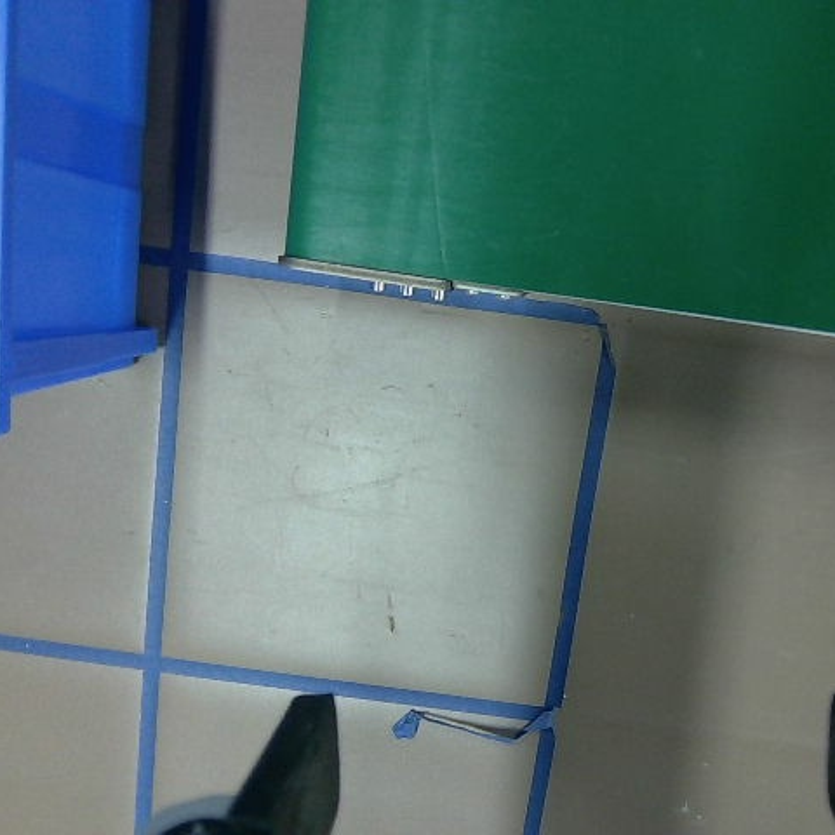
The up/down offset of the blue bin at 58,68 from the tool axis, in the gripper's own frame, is 184 mm up.
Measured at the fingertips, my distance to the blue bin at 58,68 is 344 mm.
